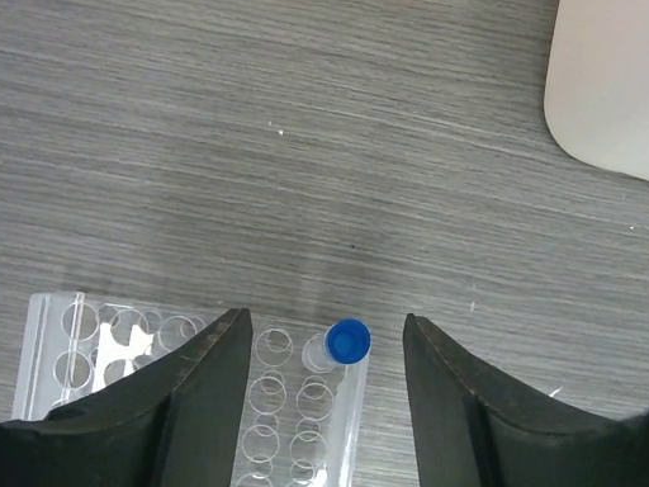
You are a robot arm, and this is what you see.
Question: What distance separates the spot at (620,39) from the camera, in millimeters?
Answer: About 177 millimeters

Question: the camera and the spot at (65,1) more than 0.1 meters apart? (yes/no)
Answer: Yes

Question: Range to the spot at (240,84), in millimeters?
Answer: About 233 millimeters

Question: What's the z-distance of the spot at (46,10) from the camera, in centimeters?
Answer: About 23.2 centimeters

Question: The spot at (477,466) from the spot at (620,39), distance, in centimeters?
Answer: About 17.0 centimeters

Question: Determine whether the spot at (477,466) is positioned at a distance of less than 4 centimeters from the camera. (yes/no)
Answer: No

